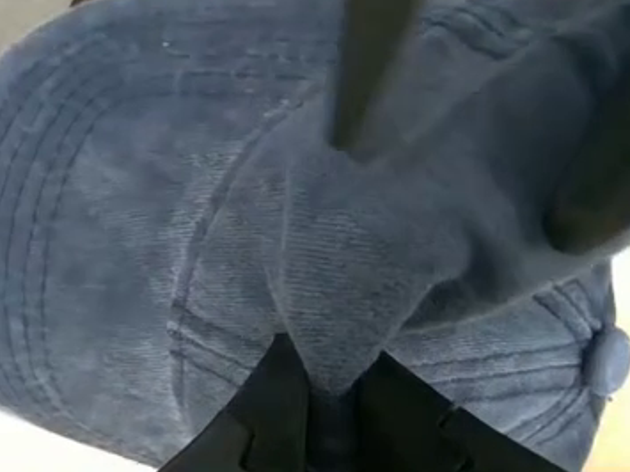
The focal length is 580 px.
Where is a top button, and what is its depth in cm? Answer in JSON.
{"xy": [609, 361], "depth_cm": 12.7}
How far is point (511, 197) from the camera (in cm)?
9.3
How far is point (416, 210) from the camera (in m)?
0.093
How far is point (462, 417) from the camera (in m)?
0.071
